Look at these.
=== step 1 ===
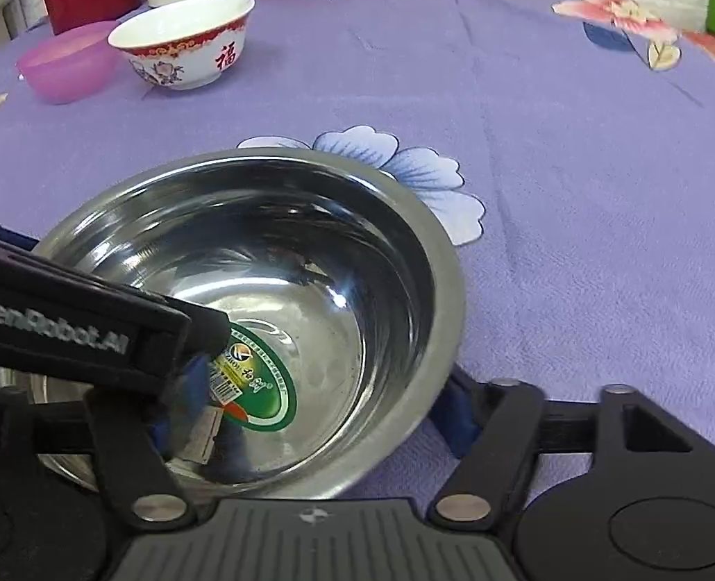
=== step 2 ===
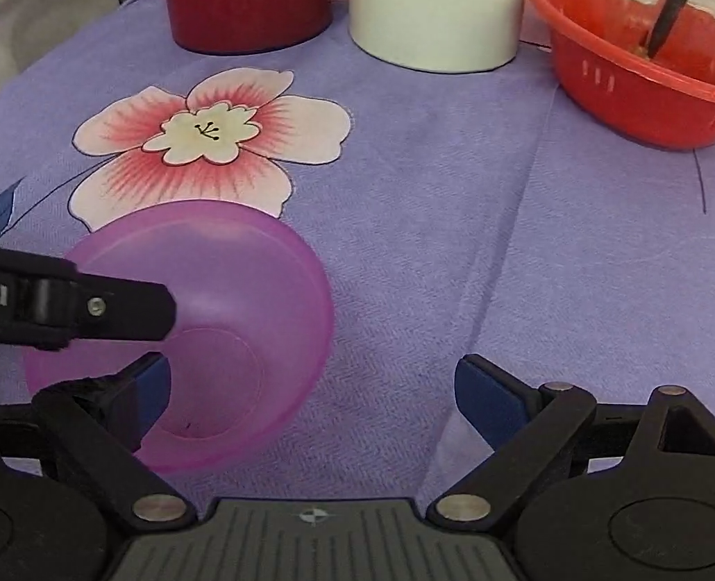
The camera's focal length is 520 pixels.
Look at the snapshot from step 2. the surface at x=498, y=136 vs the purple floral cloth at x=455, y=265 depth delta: 58 mm
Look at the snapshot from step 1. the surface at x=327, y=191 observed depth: 158 mm
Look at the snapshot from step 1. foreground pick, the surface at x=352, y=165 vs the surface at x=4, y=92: the surface at x=352, y=165
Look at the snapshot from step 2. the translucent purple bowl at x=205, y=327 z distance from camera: 195 mm
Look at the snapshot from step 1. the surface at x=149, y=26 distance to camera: 351 mm
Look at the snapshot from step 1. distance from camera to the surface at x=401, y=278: 143 mm
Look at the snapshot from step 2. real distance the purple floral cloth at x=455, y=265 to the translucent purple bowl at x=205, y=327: 106 mm
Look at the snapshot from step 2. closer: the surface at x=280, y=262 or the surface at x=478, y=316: the surface at x=280, y=262
